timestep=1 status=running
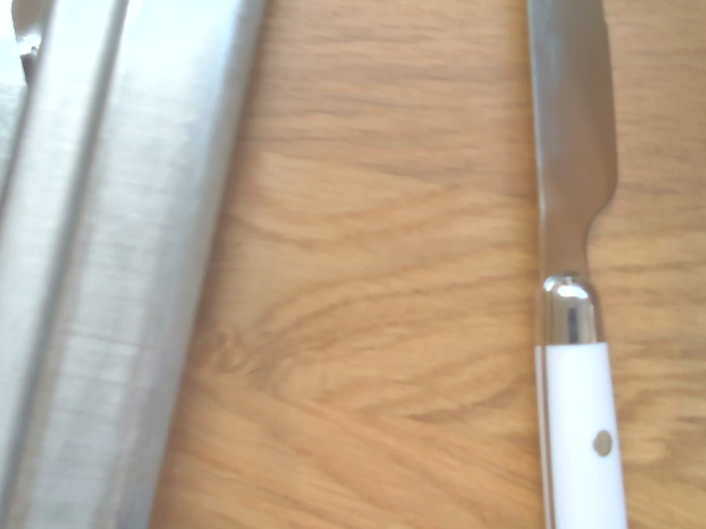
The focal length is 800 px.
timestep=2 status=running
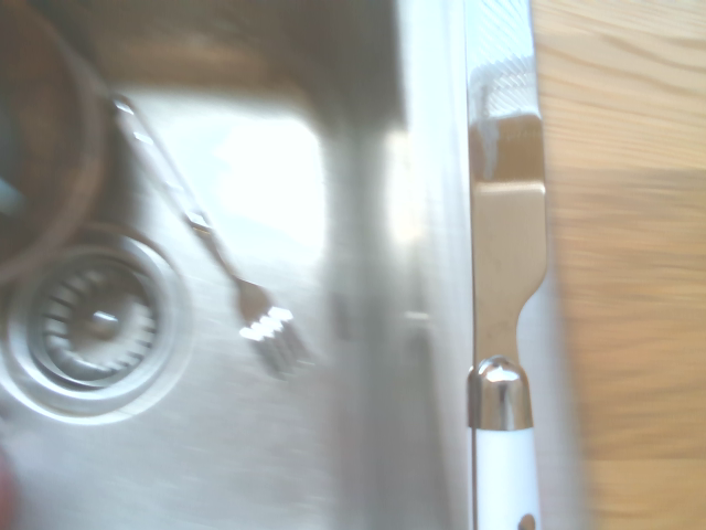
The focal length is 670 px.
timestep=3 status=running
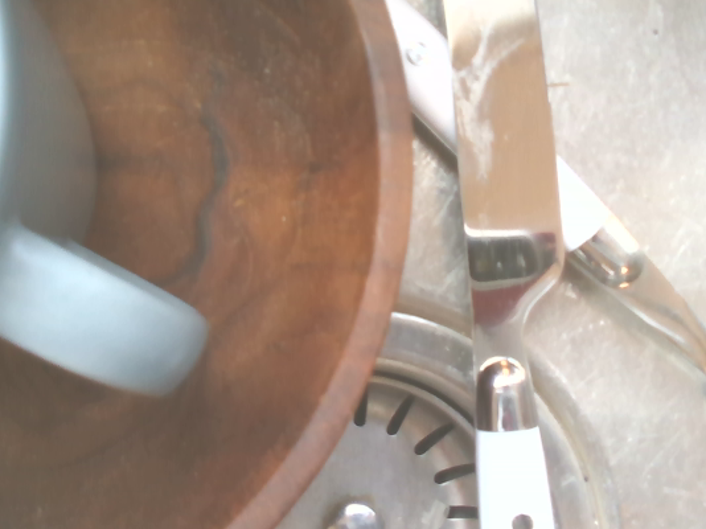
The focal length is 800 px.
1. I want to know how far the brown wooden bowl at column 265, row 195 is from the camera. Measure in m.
roughly 0.172 metres
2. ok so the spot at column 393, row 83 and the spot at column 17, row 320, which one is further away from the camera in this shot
the spot at column 393, row 83
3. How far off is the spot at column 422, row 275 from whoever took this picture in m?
roughly 0.193 metres
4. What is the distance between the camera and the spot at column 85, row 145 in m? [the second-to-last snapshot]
roughly 0.403 metres
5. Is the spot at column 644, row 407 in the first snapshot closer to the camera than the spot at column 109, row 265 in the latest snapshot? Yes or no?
no
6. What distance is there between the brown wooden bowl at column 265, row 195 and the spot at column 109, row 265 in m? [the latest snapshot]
roughly 0.063 metres
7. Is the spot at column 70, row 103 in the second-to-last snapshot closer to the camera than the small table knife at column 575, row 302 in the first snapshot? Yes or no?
no
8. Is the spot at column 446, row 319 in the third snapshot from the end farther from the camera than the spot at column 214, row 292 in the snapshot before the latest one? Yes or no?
no
